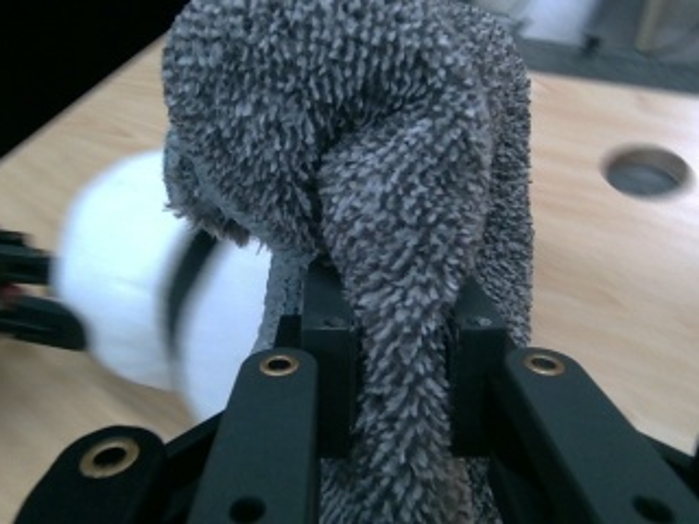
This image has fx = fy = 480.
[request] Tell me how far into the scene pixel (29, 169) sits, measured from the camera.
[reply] 18.4 inches
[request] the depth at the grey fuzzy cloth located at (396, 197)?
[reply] 3.1 inches
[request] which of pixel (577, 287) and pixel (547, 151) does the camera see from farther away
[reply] pixel (547, 151)
